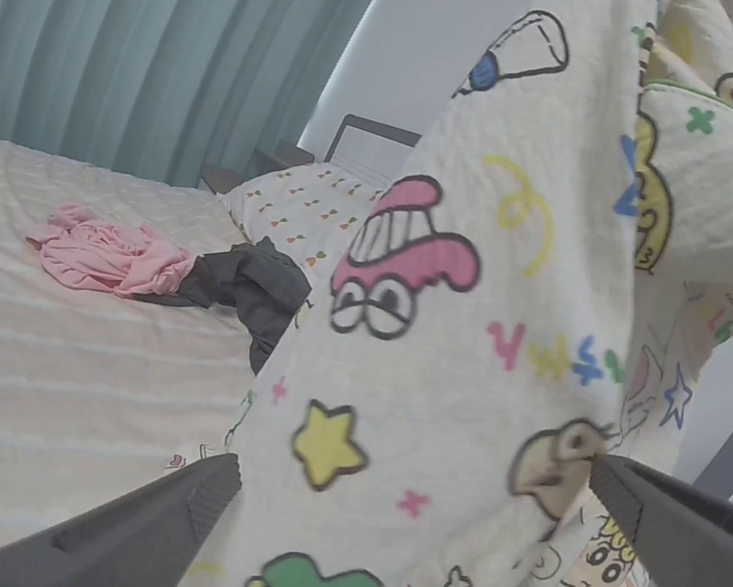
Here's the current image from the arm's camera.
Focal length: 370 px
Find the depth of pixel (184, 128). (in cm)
135.8
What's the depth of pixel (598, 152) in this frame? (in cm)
7.7
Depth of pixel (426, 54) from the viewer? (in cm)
109.3
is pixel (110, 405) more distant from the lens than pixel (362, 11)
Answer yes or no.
No.
